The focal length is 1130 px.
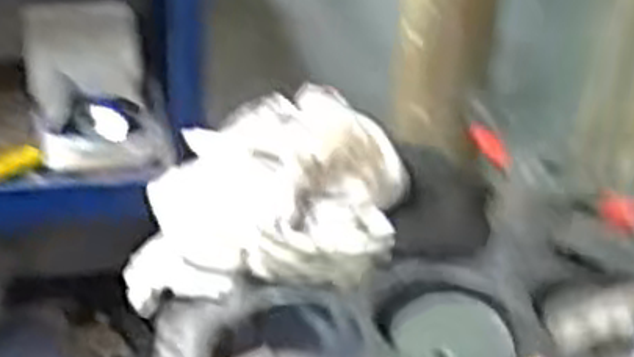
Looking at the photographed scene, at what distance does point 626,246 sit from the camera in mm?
843

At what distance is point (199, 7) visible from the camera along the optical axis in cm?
119.5

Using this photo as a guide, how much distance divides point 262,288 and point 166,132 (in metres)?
0.50

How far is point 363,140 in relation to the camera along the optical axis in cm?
87.4

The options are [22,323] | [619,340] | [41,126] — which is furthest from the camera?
[22,323]

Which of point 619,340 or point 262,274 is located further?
point 262,274

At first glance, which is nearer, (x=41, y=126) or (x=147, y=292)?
(x=147, y=292)

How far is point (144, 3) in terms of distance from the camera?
1368 millimetres

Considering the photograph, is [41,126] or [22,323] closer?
[41,126]

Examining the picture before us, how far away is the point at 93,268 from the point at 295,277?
34.50 inches

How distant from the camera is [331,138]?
879 mm

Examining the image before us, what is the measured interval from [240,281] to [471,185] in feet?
0.69

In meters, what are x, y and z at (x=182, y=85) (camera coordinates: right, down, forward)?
(-0.156, -0.108, 1.333)

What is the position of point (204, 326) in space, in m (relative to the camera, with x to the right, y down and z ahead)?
(-0.086, 0.114, 0.875)

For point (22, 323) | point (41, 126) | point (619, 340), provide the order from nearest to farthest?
point (619, 340)
point (41, 126)
point (22, 323)

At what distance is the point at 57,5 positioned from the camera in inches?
55.20

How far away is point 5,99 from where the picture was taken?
1.47 metres

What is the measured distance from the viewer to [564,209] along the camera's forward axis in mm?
880

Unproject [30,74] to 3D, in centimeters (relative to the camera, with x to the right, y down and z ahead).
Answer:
(-33.3, -12.1, 135.4)

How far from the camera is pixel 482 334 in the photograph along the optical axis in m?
0.88

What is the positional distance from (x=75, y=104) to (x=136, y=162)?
0.12 meters

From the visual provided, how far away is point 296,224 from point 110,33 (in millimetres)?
624

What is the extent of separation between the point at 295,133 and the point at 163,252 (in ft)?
0.46
